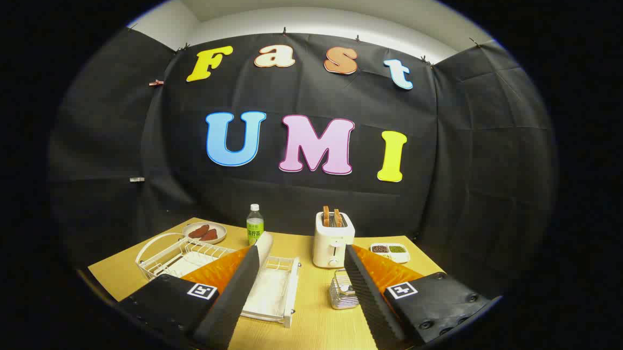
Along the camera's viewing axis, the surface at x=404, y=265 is 0.484m out.
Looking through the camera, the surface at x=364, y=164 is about 0.829m away.
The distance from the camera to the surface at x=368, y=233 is 0.862m.
